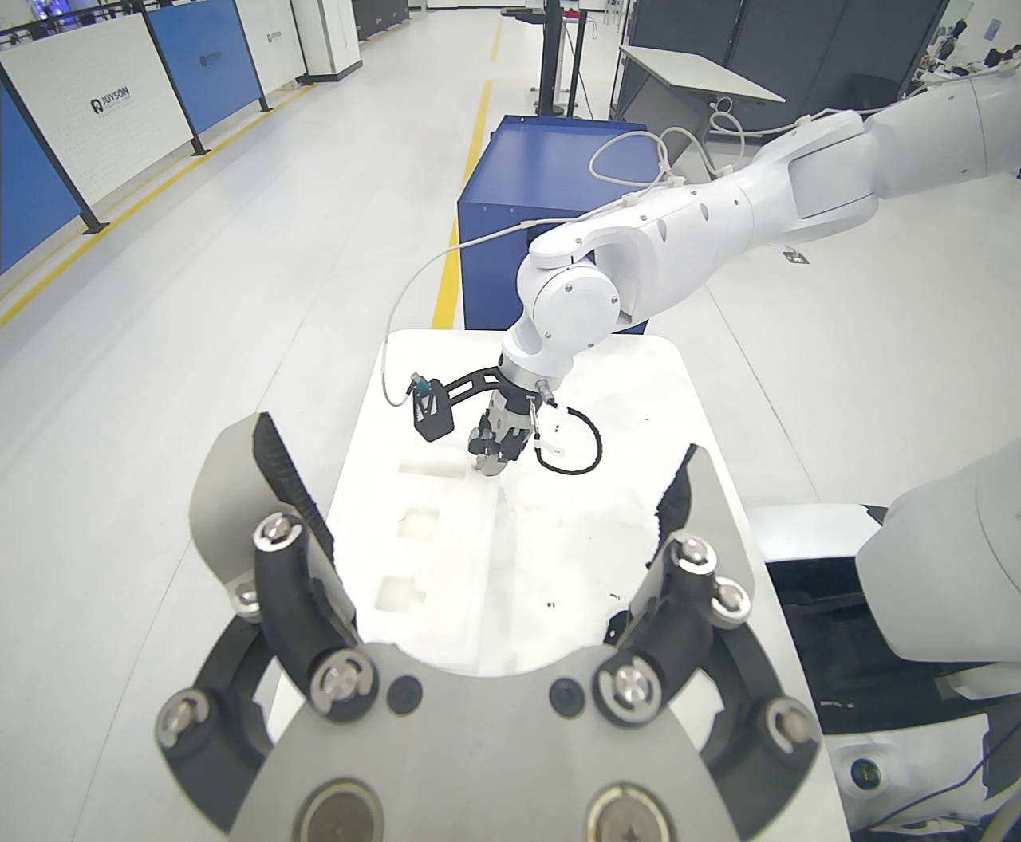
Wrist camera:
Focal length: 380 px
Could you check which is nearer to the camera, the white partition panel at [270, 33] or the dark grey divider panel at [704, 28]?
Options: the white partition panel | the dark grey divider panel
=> the dark grey divider panel
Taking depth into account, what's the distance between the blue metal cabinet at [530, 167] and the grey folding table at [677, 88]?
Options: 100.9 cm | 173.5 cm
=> 173.5 cm
